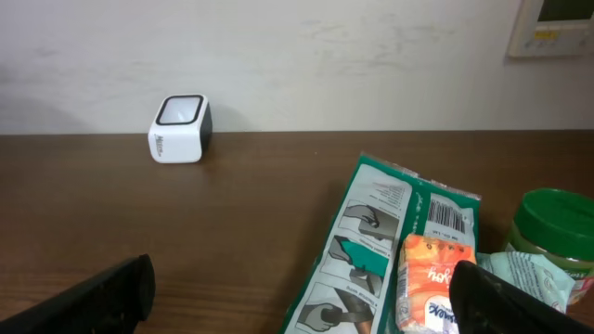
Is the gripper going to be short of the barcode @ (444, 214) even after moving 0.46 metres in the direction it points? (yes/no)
no

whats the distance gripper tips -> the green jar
0.243 metres

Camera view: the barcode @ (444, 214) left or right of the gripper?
right

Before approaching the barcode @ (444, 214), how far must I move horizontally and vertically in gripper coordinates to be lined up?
0.150 metres right, 0.099 metres down

